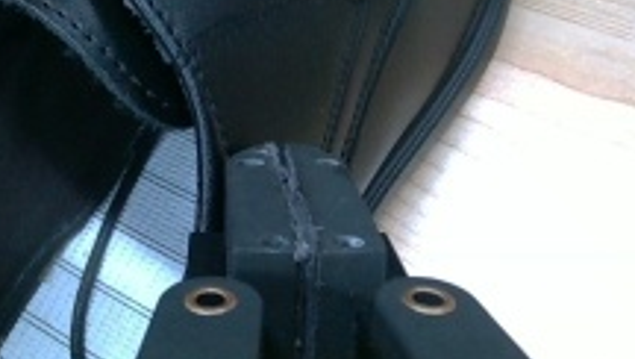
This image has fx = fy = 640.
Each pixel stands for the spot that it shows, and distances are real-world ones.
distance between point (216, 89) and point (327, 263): 0.038 m
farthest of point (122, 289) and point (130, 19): Point (122, 289)
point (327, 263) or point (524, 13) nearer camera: Point (327, 263)
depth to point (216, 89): 0.103 m
